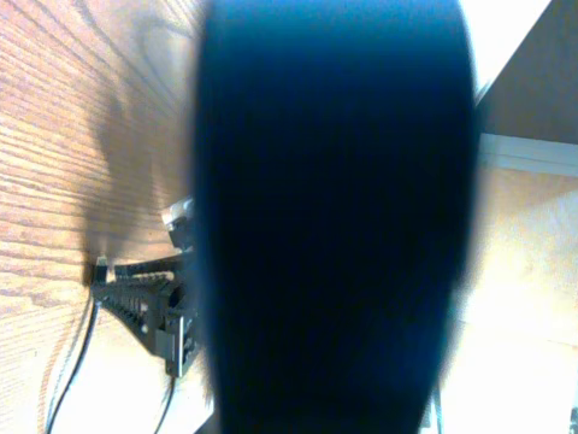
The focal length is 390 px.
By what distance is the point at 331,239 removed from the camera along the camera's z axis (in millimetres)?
75

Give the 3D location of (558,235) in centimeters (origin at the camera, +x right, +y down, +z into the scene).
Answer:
(67.2, 4.7, 94.1)

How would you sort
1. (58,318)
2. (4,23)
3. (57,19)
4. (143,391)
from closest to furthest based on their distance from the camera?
(4,23)
(57,19)
(58,318)
(143,391)

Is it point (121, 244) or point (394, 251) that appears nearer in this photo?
point (394, 251)

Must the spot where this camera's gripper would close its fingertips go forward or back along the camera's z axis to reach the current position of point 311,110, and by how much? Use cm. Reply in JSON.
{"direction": "back", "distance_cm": 2.7}

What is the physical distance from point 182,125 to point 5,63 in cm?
21.8

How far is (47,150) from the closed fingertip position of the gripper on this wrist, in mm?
276

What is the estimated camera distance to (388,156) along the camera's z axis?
70 millimetres

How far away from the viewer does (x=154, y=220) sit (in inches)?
17.33

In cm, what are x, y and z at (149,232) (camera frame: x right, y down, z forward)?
(-15.2, 1.6, 43.4)

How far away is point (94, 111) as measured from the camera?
327mm

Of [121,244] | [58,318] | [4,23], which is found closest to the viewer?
[4,23]

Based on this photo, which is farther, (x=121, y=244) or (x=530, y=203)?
(x=530, y=203)

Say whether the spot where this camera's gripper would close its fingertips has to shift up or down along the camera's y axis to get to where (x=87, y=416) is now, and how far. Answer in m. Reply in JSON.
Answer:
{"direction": "down", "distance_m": 0.160}

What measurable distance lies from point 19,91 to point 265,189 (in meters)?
0.27

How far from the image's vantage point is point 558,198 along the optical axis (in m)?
0.94

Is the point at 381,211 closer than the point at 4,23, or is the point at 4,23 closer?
the point at 381,211

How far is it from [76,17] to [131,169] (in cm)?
13.7

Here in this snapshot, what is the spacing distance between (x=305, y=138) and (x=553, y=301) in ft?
3.63

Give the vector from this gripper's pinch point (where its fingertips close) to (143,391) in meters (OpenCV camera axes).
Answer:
(-0.178, 0.177, 0.383)

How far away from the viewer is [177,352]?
298 mm

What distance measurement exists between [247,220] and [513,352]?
1099 millimetres

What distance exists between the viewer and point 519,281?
95.6 centimetres

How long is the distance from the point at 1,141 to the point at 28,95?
0.118 ft

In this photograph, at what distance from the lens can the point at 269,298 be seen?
3.12 inches

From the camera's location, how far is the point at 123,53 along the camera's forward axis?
346 mm

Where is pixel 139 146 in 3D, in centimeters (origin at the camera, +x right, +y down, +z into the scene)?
(-14.7, -6.9, 39.0)
